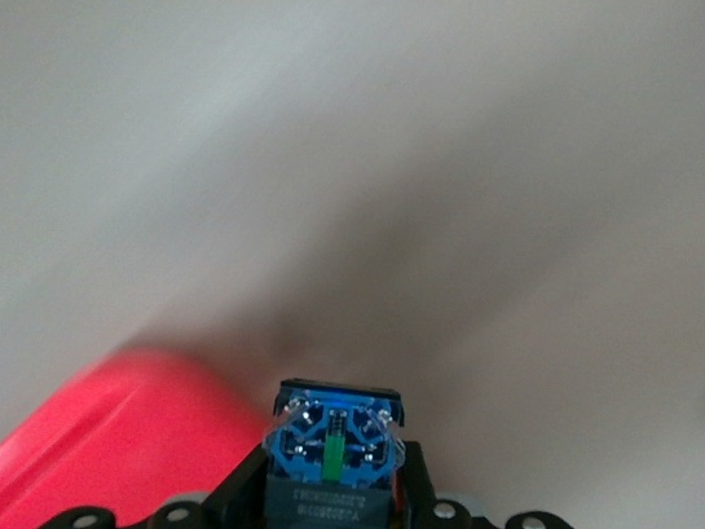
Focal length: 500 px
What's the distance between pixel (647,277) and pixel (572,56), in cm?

11.3

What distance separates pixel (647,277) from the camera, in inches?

9.6

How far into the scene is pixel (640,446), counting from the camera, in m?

0.268

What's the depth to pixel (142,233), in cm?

21.6

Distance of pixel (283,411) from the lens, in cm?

13.8

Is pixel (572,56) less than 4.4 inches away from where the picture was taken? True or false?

False.

